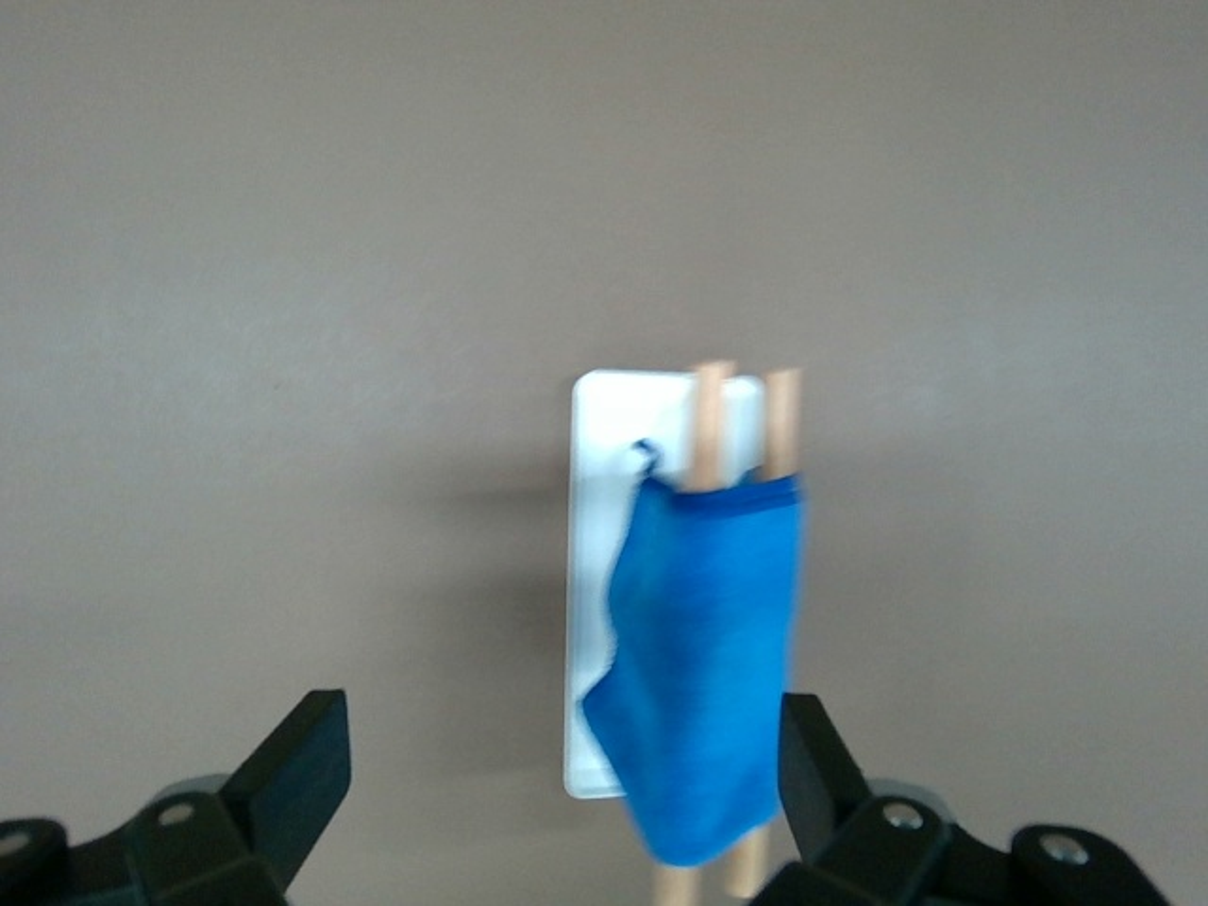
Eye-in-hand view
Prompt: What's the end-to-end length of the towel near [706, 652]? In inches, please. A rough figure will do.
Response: 6 inches.

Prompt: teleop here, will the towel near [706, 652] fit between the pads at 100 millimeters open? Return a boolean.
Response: True

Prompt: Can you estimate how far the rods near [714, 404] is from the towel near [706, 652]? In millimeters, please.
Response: 100 millimeters.

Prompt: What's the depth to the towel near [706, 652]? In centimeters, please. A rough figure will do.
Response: 30 centimeters.

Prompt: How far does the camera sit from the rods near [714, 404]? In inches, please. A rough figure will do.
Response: 11 inches.

